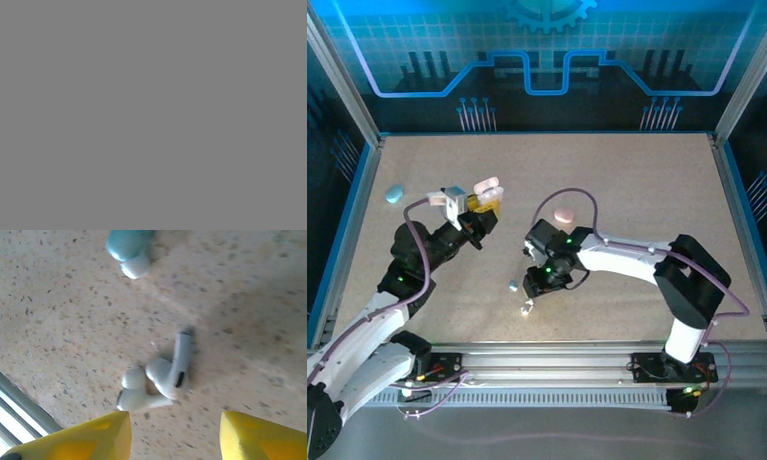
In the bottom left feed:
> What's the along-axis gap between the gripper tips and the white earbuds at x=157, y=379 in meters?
0.034
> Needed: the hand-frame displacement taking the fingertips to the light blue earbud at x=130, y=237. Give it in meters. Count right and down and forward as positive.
-0.018, -0.055, 0.047
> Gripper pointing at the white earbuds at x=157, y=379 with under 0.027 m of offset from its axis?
Yes
